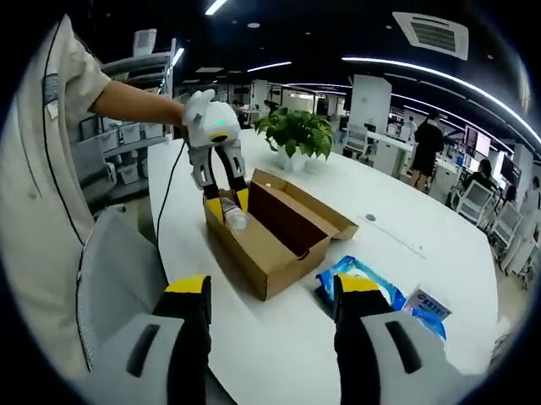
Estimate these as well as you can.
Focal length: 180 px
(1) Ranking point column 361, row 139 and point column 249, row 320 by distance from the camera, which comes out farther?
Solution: Point column 361, row 139
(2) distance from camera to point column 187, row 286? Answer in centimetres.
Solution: 8.4 cm
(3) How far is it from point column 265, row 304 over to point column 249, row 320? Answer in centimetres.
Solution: 4.4 cm
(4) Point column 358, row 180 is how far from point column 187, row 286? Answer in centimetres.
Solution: 87.2 cm
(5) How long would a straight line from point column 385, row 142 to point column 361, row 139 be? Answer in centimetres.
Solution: 50.5 cm
